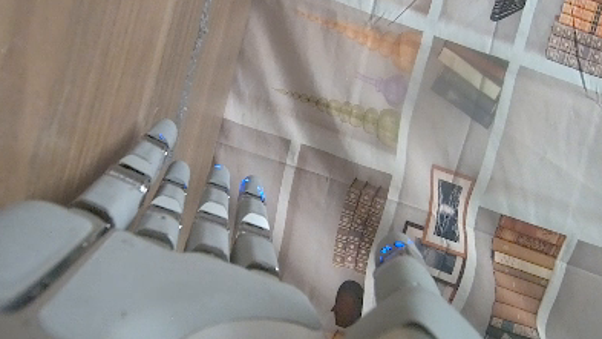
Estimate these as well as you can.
The estimated depth of the spot at pixel column 264, row 78 from the camera is 53 cm.
The camera sees the spot at pixel column 184, row 89 at a depth of 26 cm.
Out of the spot at pixel column 443, row 190 and the spot at pixel column 115, row 131, closest to the camera is the spot at pixel column 115, row 131.
